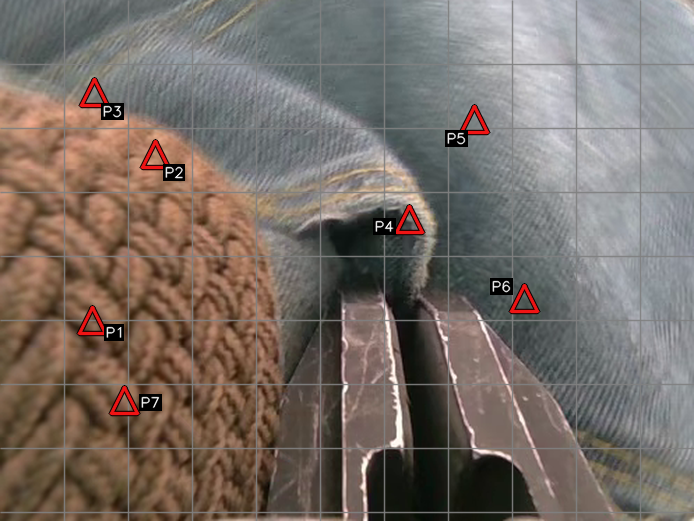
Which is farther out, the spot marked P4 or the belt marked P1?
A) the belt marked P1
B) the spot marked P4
B

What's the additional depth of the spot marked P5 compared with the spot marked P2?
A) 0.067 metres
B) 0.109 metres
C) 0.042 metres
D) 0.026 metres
C

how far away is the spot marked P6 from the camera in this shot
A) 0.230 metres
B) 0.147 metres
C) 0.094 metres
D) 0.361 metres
C

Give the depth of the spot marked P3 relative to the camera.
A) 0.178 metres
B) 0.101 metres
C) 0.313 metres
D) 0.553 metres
B

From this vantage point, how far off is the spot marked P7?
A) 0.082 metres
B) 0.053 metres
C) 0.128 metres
B

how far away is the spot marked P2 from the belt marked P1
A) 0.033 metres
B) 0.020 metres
B

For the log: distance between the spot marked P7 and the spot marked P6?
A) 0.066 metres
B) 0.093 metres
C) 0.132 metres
A

